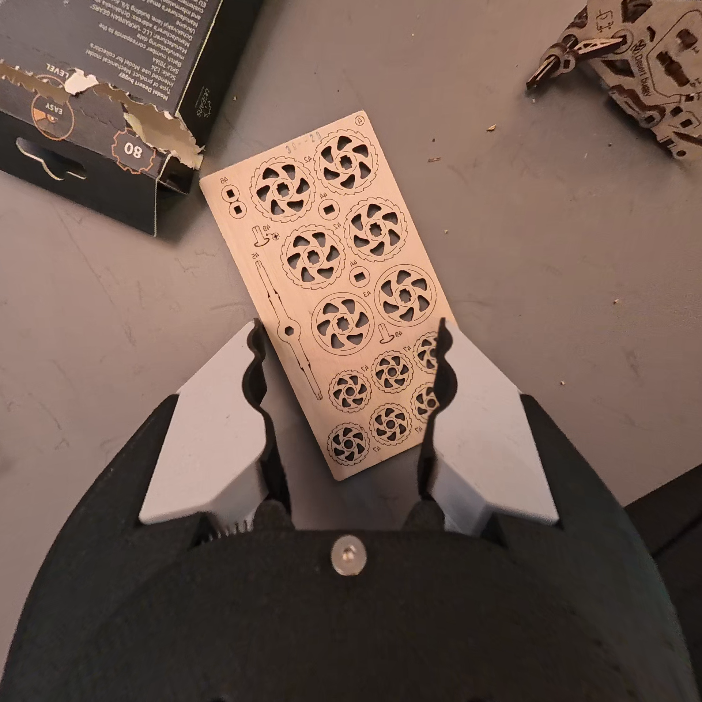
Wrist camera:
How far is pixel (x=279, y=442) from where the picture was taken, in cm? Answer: 15.2
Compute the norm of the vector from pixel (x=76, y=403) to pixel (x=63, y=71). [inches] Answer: 5.6
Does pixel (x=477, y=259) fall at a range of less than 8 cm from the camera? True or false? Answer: false
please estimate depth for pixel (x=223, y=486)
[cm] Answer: 6.3
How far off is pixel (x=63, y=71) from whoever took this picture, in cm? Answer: 11.9
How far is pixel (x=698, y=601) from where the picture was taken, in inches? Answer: 6.5
